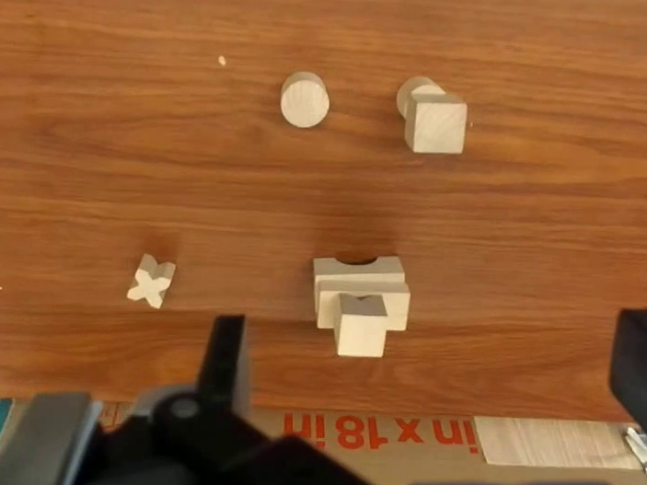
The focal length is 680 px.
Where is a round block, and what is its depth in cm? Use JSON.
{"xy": [305, 103], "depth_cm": 41.0}
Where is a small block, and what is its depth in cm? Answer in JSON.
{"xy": [435, 115], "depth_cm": 38.4}
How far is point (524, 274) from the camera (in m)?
0.499
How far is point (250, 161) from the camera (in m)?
0.455
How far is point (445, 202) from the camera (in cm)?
47.3
